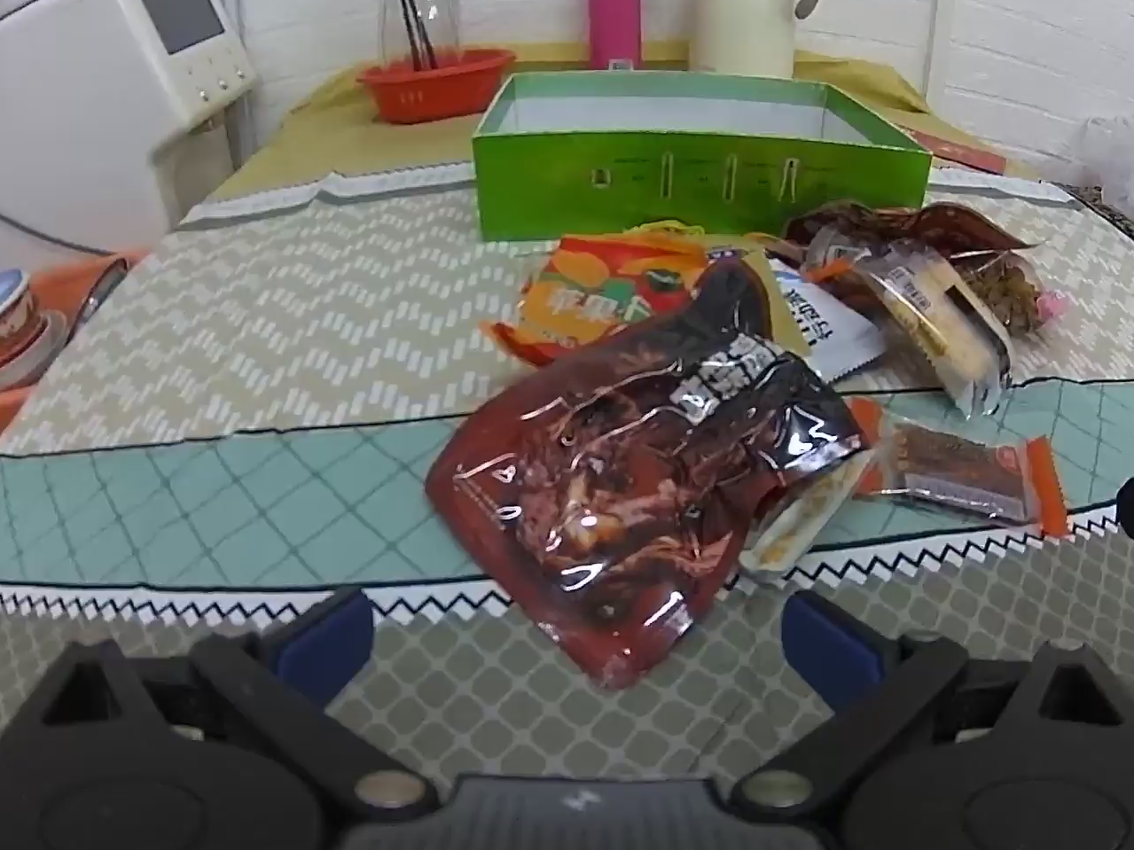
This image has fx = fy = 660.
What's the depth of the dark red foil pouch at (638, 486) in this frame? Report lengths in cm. ~20.6 centimetres
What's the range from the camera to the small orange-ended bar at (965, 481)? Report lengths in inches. ~8.6 inches
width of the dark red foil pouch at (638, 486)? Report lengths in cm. ~12.6 centimetres
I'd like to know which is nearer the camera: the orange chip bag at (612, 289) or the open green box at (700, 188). the orange chip bag
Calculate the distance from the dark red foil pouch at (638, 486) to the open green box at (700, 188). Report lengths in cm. ~22.9 centimetres
